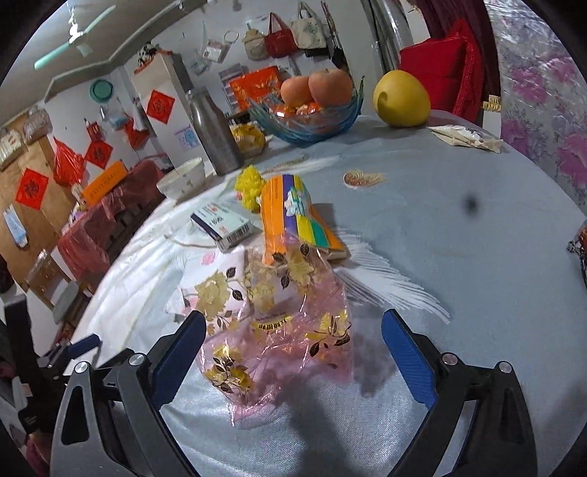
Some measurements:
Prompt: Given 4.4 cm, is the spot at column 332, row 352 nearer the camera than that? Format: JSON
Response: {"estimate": false}

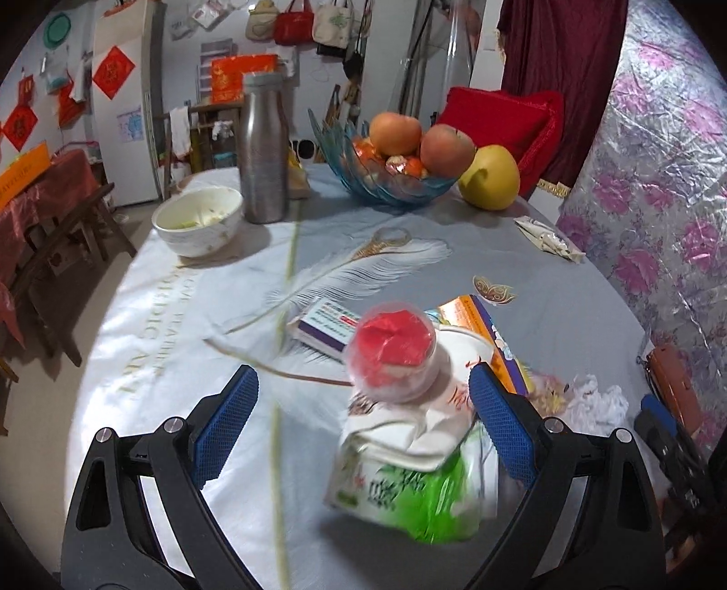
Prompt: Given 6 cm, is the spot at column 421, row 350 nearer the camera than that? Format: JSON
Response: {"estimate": false}

